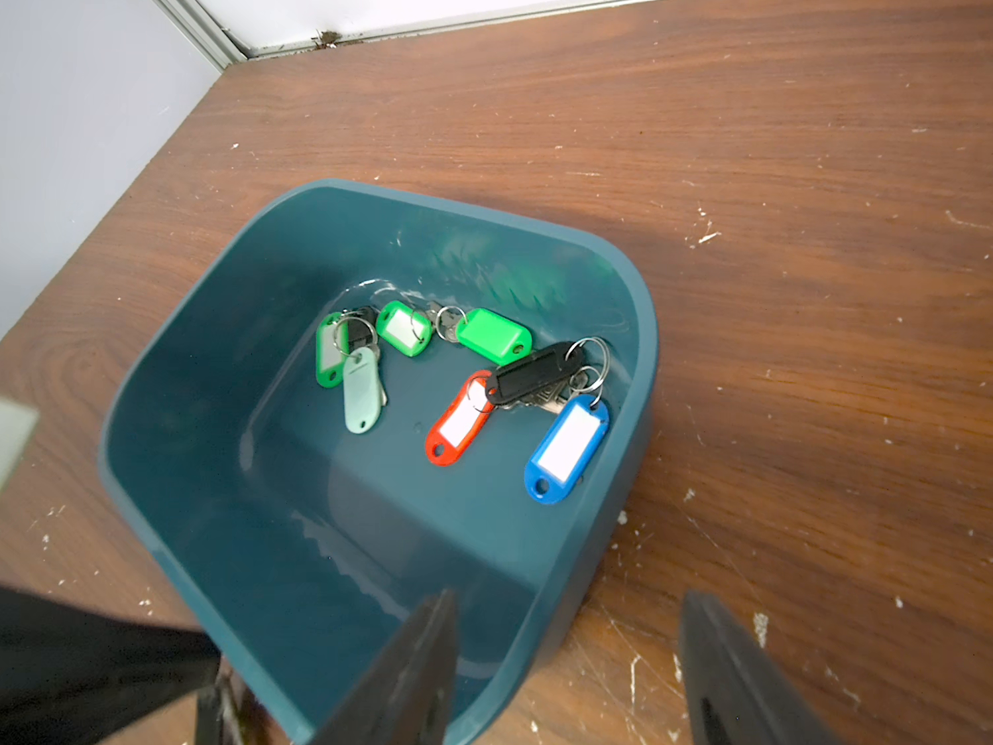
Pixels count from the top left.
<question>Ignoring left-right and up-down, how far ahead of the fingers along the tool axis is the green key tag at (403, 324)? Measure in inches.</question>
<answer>7.0 inches</answer>
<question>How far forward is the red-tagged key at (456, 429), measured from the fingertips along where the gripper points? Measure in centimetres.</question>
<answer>12.0 centimetres</answer>
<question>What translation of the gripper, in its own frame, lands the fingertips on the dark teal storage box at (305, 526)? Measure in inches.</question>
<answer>4.9 inches left, 3.3 inches down, 4.2 inches forward</answer>
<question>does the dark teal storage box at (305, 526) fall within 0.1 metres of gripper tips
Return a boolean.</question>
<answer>false</answer>
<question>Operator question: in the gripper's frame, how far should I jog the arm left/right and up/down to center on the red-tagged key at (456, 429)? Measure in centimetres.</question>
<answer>4.6 centimetres left, 3.6 centimetres down</answer>
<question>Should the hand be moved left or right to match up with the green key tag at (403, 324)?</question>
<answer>left</answer>
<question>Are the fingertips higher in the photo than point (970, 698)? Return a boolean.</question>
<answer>true</answer>
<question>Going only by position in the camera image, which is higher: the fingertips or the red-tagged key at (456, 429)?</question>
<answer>the red-tagged key at (456, 429)</answer>
